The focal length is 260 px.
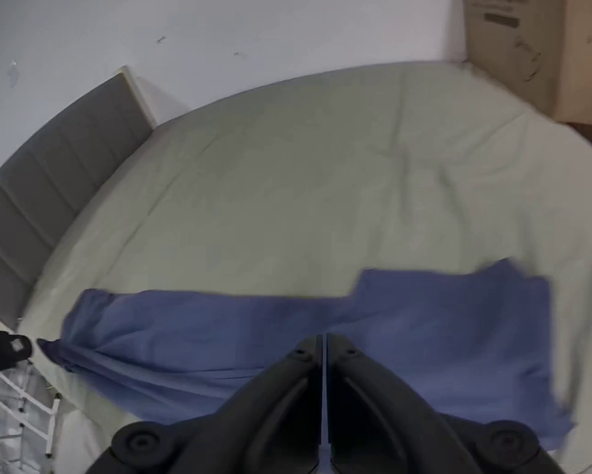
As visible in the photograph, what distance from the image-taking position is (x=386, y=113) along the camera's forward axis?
1.643 feet

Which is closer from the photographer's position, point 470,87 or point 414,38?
point 470,87

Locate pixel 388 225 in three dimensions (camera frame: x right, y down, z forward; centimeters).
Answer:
(11.3, -1.4, 30.2)

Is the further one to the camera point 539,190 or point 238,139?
point 238,139

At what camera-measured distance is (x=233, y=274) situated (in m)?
0.33

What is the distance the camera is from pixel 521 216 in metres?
0.24

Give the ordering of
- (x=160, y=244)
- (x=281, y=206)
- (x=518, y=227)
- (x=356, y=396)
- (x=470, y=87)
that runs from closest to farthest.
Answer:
(x=356, y=396) < (x=518, y=227) < (x=281, y=206) < (x=160, y=244) < (x=470, y=87)

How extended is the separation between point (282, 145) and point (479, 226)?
406 millimetres

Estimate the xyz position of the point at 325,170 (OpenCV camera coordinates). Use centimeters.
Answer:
(4.8, -11.0, 41.5)

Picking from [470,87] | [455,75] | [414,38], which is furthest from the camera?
[414,38]

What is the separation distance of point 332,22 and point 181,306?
3.410 ft

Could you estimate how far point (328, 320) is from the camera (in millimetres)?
238

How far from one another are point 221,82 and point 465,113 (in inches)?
38.90

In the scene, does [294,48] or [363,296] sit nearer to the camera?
[363,296]

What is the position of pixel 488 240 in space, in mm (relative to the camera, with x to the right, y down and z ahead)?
(219, 5, 241)

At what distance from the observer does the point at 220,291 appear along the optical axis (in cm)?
31.3

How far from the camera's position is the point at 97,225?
585 millimetres

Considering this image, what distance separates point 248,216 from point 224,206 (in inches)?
2.50

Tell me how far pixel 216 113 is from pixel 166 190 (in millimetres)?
474

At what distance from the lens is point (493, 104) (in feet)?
1.44

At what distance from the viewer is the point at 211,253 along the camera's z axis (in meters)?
0.36

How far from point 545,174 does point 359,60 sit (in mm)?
854

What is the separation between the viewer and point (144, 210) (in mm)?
526
